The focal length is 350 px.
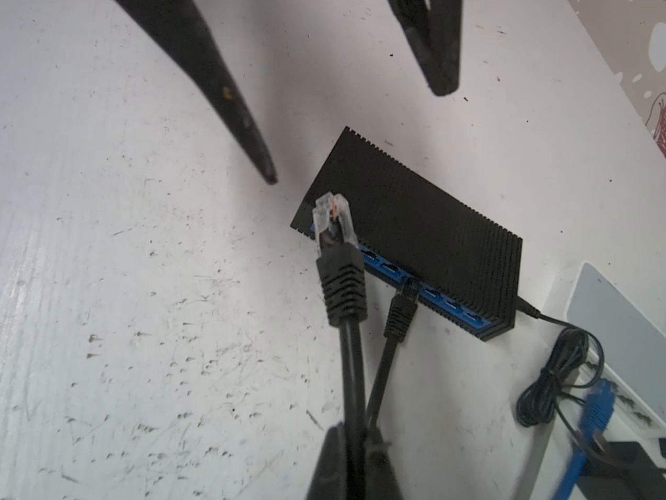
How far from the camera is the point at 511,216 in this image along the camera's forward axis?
0.281 metres

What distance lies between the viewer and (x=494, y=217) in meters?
0.274

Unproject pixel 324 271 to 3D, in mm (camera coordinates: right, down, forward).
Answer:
(-2, 6, 110)

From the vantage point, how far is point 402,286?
0.201 m

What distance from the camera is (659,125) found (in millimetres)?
471

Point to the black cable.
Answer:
(352, 368)

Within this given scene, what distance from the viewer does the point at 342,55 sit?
29.7cm

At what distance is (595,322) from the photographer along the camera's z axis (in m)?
0.230

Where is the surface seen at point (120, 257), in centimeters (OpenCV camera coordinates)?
(-10.1, 0.3, 17.6)

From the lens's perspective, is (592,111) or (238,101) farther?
(592,111)

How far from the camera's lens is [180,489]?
146mm

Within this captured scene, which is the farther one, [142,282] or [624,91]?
[624,91]

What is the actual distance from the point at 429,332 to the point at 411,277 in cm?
3.6

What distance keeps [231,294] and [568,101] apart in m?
0.444

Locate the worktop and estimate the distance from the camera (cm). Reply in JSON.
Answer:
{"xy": [44, 315], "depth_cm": 15.7}

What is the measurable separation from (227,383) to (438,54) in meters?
0.154

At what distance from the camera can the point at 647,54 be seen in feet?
1.593

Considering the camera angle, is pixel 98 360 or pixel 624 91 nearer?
pixel 98 360

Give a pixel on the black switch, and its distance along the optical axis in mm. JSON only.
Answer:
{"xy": [419, 222], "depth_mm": 211}

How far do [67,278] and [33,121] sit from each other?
0.087 metres
